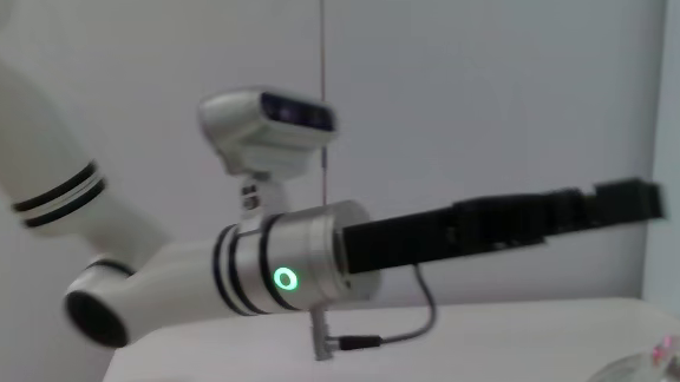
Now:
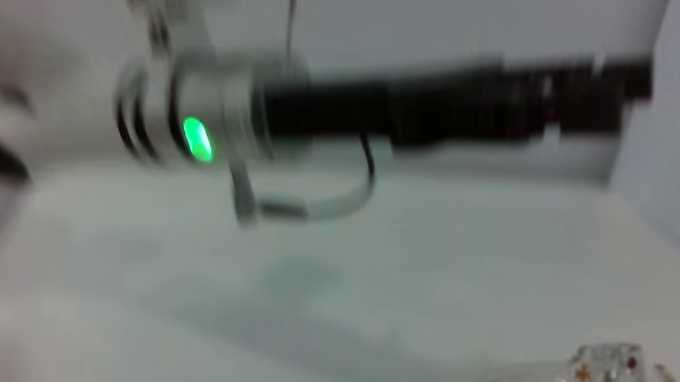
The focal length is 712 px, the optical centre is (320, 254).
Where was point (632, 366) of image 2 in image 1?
out of view
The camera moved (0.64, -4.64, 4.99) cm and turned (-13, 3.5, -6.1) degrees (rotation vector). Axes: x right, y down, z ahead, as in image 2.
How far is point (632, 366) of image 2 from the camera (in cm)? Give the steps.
In image 1: out of view, so can't triangulate
Depth ≈ 51.8 cm
